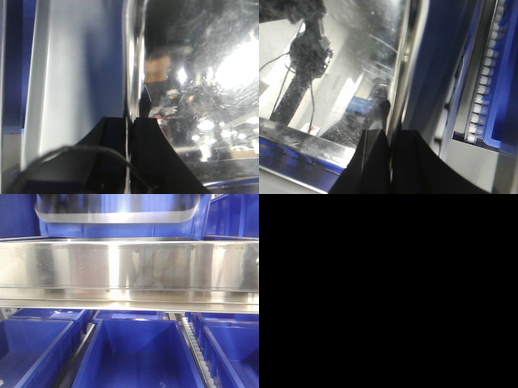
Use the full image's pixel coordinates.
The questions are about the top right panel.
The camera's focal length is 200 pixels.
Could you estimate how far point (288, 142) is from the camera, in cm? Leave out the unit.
21.1
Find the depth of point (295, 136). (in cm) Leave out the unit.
21.0
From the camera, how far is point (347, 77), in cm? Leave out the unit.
19.6
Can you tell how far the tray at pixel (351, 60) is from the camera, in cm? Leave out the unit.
19.3
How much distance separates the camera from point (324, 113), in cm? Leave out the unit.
20.4
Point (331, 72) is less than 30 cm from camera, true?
yes
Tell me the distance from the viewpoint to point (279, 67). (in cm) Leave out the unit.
20.9
